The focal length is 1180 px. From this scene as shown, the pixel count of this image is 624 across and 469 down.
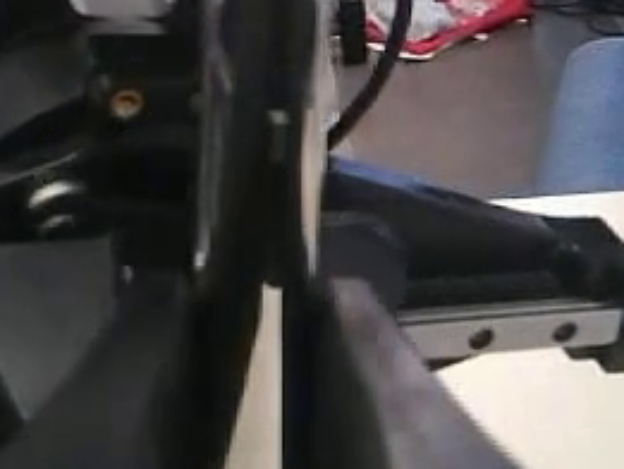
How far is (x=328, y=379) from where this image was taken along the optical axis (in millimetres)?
102

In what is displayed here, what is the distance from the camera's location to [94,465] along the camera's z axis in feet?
0.269

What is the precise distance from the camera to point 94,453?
0.083m

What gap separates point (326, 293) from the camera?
0.373 ft

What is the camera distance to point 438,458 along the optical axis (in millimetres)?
86

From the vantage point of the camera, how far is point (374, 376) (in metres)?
0.098

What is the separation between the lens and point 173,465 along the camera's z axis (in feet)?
0.314
